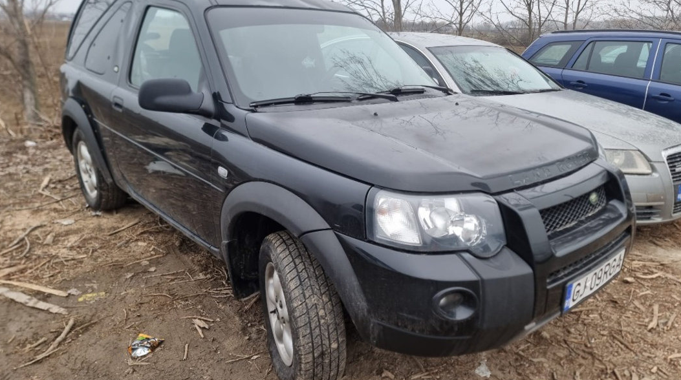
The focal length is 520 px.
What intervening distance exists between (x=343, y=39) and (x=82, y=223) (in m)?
2.84

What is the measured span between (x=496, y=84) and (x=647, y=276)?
7.28 feet

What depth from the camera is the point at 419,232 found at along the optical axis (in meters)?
1.85

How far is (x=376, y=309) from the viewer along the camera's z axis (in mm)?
1894

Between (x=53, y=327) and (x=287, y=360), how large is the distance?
59.7 inches

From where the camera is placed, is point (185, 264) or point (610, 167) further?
point (185, 264)

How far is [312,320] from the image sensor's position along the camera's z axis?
2114 mm

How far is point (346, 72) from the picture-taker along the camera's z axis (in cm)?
290

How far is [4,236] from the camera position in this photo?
4.19 meters

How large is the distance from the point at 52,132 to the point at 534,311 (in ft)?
25.5

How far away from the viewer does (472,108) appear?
2.81 meters

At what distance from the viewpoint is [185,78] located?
9.57 feet

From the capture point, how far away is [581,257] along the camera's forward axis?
2.05 m

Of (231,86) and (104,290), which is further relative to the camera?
(104,290)

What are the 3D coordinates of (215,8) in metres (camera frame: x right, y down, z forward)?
(-0.69, -1.00, 2.86)

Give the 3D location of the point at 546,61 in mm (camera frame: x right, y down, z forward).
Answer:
(2676, -1670, 6705)

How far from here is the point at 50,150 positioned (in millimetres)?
6667

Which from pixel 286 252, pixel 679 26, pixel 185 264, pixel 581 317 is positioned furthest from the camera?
pixel 679 26

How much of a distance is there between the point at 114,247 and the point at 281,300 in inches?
86.7

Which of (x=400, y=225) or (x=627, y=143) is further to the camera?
(x=627, y=143)

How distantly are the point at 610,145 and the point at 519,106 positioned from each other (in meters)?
0.87

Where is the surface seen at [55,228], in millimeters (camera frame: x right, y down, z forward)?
(-2383, 322, 4325)

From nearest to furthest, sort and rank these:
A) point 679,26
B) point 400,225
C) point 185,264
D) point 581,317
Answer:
1. point 400,225
2. point 581,317
3. point 185,264
4. point 679,26
